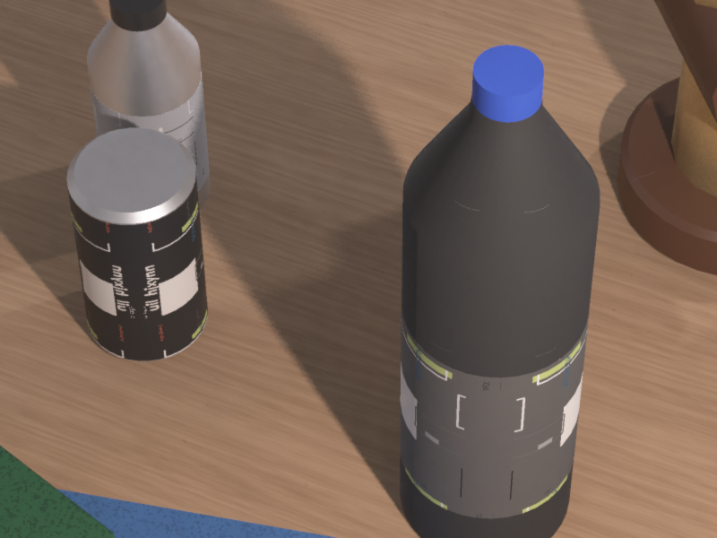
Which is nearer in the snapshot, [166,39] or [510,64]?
[510,64]

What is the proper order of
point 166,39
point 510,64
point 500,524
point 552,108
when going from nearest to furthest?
point 510,64 → point 500,524 → point 166,39 → point 552,108

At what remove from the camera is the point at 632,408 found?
1319 mm

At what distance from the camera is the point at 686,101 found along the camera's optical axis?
1341mm

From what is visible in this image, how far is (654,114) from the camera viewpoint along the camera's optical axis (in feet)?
4.616

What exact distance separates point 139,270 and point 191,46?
13.6cm

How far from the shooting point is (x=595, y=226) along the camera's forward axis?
109.8 centimetres

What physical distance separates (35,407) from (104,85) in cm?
17.6

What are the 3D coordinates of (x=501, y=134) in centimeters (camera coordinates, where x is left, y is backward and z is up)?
(-6.1, -105.1, 5.7)

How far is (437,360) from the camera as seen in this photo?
3.747ft

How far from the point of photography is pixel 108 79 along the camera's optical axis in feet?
4.337

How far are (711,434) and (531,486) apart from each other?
0.141 m

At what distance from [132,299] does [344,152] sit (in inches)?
7.82

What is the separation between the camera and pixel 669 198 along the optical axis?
136.6 cm

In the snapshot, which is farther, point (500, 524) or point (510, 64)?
point (500, 524)

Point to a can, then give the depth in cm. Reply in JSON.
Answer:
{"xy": [139, 243], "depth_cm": 126.0}

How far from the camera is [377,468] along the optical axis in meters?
1.295

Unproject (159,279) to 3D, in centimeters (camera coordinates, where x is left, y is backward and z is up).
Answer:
(10.3, -128.5, -0.5)
